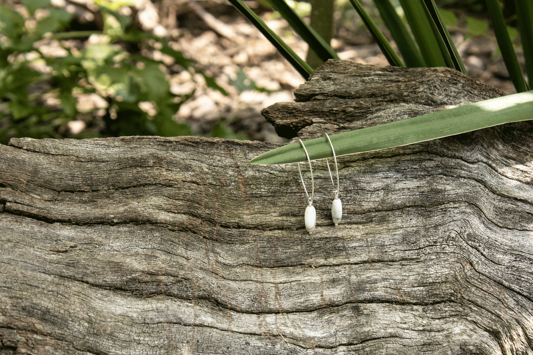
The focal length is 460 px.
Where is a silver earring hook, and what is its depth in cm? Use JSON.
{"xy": [312, 179], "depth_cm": 23.8}
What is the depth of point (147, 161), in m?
0.239
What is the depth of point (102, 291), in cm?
20.7
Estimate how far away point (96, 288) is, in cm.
20.7
